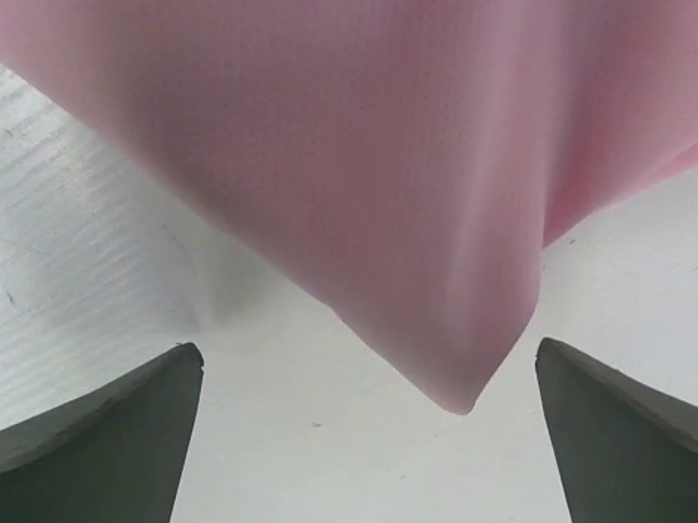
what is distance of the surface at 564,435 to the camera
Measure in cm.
12.8 cm
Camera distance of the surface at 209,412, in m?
0.178 m
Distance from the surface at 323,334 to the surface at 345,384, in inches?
0.9 in
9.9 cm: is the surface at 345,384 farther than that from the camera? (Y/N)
Y
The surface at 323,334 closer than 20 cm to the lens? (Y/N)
Y
